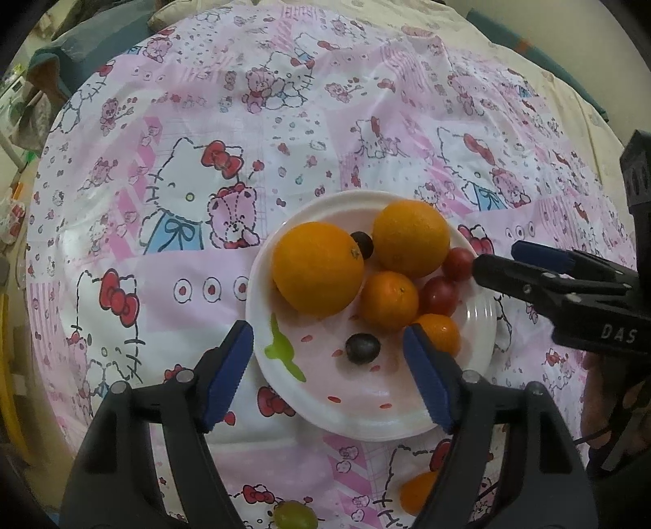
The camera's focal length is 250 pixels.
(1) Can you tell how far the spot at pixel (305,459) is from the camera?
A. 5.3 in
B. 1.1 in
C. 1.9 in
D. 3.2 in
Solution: A
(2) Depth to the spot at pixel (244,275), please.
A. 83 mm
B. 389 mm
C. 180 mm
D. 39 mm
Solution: C
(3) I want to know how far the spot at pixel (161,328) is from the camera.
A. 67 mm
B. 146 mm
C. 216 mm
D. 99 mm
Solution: B
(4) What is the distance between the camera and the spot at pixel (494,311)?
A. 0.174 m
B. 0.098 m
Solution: A
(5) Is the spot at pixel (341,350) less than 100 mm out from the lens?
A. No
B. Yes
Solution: A
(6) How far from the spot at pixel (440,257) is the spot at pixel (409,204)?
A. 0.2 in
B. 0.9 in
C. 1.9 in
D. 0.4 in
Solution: C
